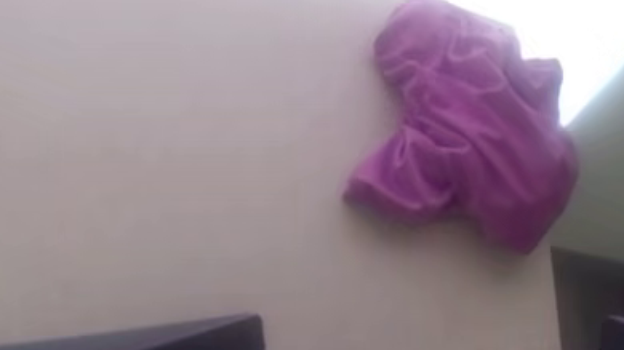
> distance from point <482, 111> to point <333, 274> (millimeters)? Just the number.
168
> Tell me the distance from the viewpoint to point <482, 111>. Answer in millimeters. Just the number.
408
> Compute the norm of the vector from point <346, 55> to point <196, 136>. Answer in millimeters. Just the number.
170
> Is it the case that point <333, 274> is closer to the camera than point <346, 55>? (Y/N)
Y
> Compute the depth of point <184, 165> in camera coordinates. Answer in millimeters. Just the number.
405
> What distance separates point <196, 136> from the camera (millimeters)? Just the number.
421
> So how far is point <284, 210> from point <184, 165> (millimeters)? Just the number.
82
